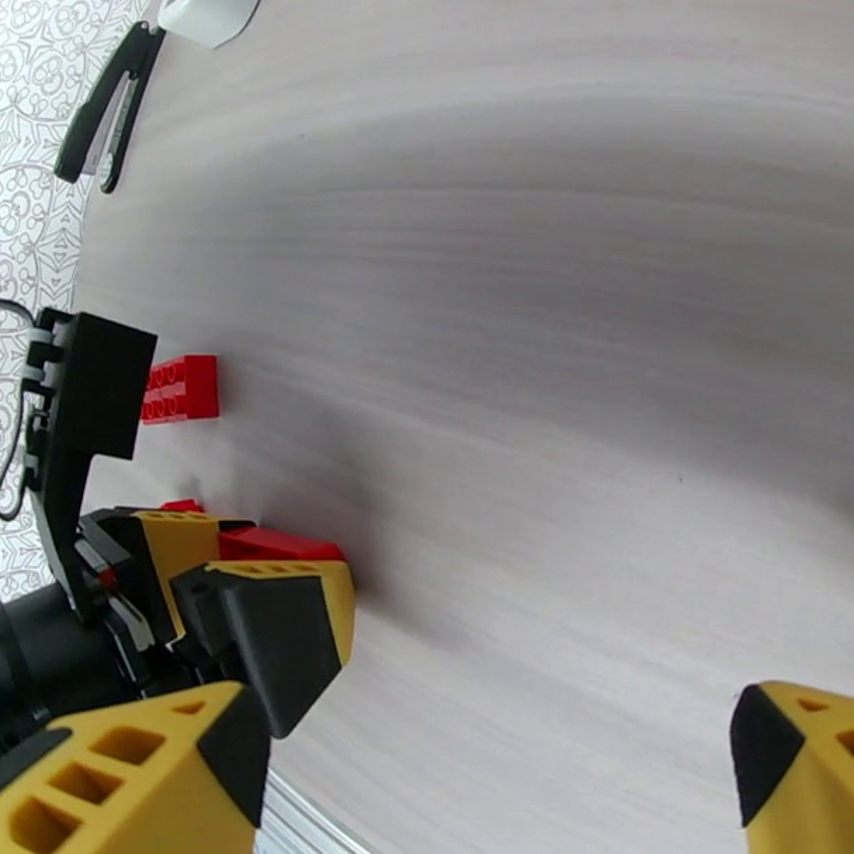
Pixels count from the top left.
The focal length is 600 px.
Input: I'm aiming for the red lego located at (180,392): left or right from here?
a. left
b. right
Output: a. left
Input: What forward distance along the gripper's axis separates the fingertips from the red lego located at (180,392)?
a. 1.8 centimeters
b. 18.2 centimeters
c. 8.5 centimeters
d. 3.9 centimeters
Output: b. 18.2 centimeters
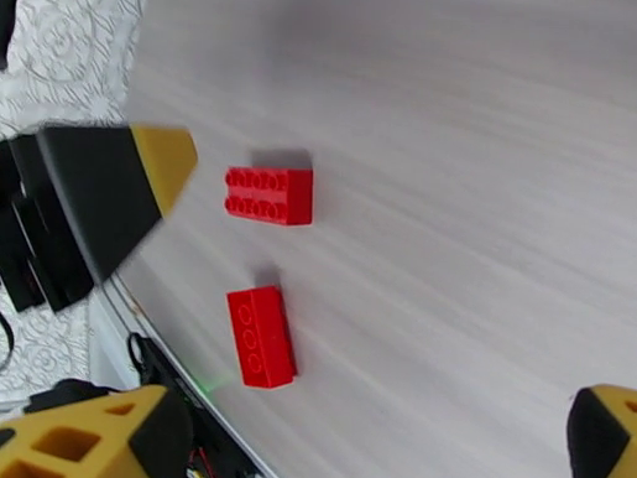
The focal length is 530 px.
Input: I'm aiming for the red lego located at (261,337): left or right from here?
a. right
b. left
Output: b. left
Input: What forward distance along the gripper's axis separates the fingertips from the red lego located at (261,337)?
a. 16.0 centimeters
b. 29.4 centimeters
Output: a. 16.0 centimeters
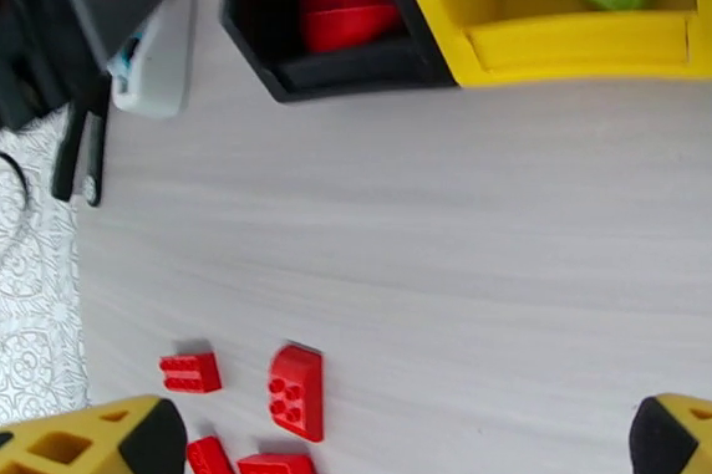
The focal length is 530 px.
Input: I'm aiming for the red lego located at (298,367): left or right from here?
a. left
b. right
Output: a. left
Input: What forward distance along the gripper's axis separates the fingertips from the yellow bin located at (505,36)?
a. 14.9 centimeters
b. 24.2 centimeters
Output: a. 14.9 centimeters
